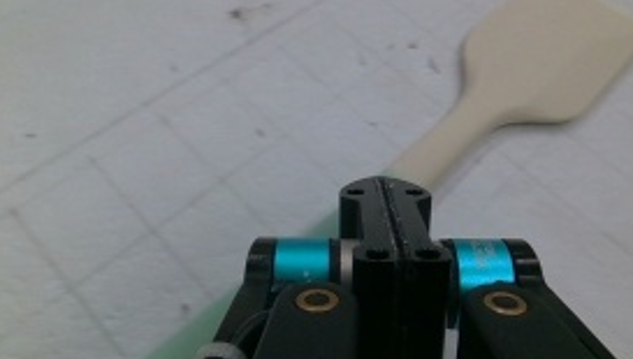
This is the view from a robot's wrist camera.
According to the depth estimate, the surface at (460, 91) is 14.2 cm from the camera.
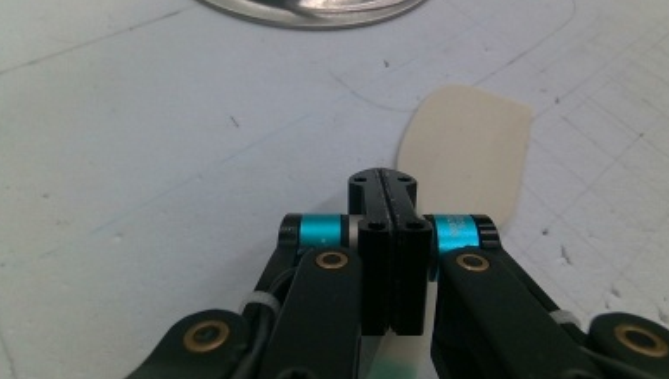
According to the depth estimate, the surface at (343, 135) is 13.2 cm from the camera.
